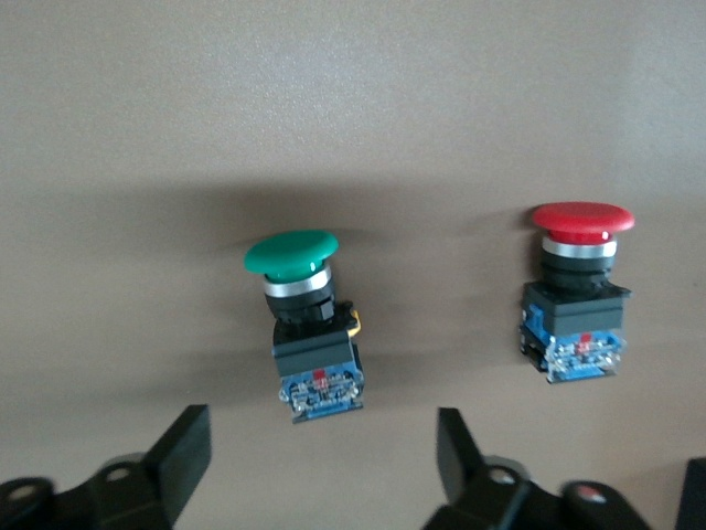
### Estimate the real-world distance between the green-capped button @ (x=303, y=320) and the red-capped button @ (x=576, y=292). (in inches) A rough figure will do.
Estimated: 5 inches.

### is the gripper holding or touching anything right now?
Nothing, as far as I can see

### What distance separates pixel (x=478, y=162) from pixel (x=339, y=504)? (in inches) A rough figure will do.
Estimated: 8 inches.

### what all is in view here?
Two mushroom push buttons, green and red, plus black gripper parts

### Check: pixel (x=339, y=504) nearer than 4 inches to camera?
No.

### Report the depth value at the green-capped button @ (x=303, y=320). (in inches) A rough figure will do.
Depth: 7 inches.

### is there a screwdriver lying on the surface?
No

